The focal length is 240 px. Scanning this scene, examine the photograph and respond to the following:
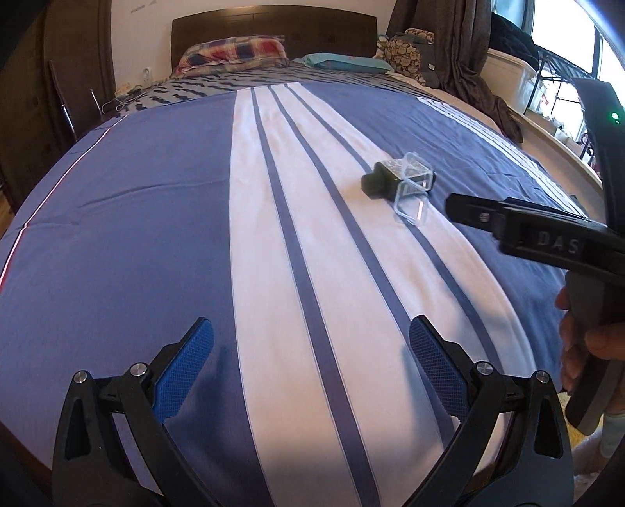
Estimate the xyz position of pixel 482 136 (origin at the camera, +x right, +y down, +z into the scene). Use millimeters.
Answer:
(492, -338, 519)

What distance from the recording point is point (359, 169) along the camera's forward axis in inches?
10.29

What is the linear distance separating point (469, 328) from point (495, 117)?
1267 millimetres

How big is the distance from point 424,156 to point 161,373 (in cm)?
37.4

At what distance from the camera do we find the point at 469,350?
122 mm

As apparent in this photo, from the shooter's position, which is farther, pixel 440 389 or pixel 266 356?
pixel 266 356

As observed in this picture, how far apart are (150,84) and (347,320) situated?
202.5 centimetres

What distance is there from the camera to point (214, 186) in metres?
0.229

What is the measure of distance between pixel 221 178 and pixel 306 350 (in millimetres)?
199

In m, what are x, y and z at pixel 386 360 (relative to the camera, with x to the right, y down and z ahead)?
(0.041, 0.061, 0.122)

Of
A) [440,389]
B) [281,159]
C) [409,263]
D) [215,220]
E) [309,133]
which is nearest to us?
[440,389]

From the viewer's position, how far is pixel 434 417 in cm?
9.7

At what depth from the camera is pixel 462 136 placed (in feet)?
1.520

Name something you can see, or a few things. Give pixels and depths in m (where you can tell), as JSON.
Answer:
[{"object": "clear container", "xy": [412, 197]}, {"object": "bottle", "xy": [377, 181], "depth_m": 0.219}]

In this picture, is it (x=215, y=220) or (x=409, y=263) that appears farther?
(x=215, y=220)

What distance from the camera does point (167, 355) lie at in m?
0.074

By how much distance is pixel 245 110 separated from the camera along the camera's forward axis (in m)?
0.420

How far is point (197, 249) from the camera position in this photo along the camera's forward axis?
17.1cm
